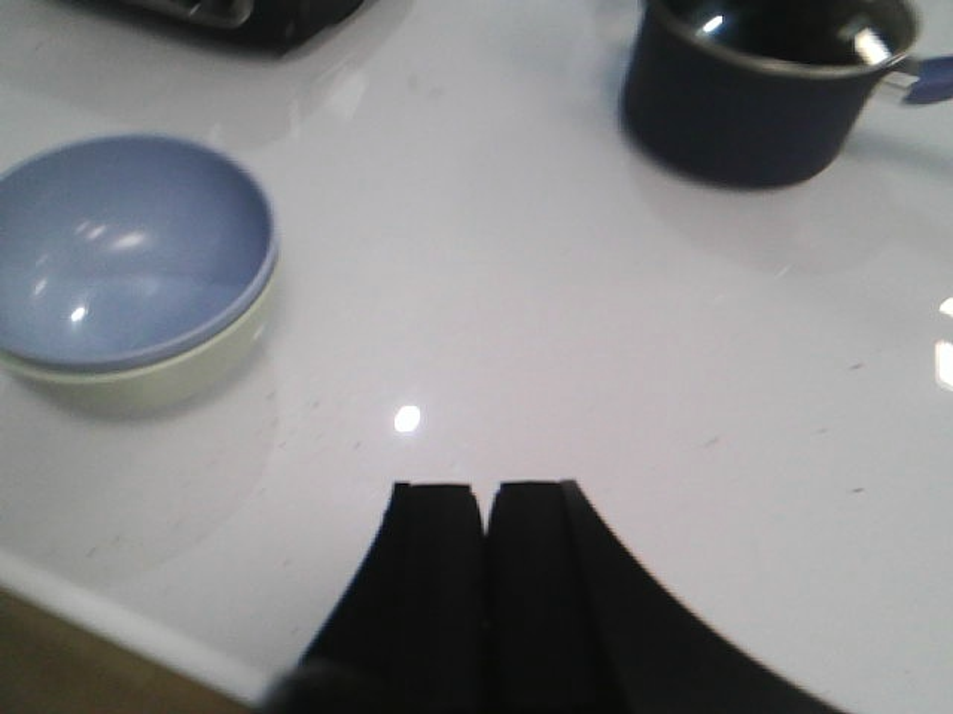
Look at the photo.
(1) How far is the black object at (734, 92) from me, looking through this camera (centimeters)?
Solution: roughly 44.7cm
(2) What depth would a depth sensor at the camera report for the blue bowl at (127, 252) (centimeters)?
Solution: roughly 38.4cm
